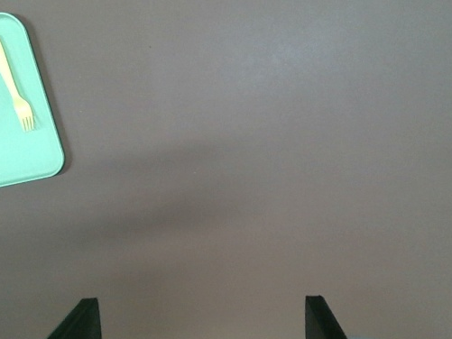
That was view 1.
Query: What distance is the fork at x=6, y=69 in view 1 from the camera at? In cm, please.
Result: About 55.7cm
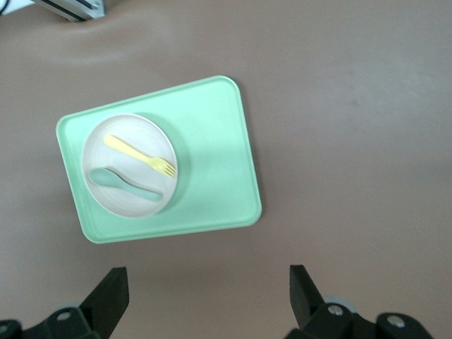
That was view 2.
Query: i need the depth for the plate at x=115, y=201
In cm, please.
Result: About 53.8cm
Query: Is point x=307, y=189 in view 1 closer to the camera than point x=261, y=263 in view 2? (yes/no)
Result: No
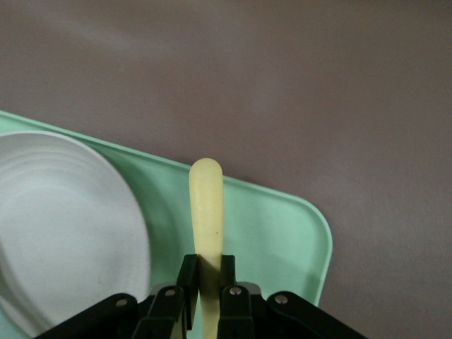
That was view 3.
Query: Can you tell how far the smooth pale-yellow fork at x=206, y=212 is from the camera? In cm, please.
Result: About 15.3cm
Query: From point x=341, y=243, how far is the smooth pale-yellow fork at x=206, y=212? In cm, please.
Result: About 11.6cm
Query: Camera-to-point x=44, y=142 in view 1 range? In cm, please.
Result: About 58.2cm
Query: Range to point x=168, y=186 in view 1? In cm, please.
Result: About 60.0cm
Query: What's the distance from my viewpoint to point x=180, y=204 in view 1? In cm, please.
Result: About 60.6cm
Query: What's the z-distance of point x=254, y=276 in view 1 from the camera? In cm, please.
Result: About 63.1cm
